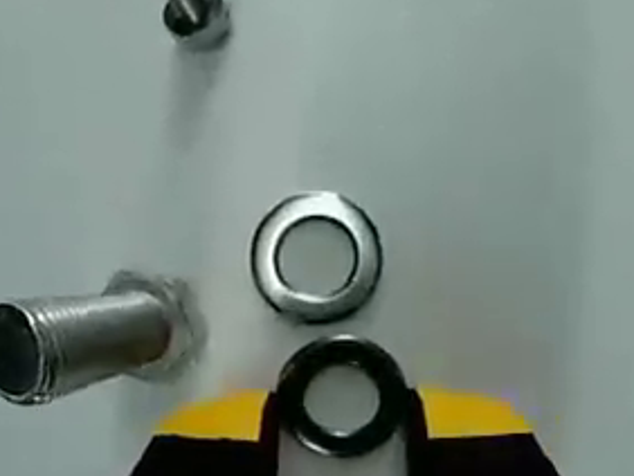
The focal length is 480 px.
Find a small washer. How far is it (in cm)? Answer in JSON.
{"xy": [331, 207], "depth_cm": 13.4}
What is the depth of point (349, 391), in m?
0.12
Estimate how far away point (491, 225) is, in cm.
13.3
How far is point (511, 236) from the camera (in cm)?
13.2
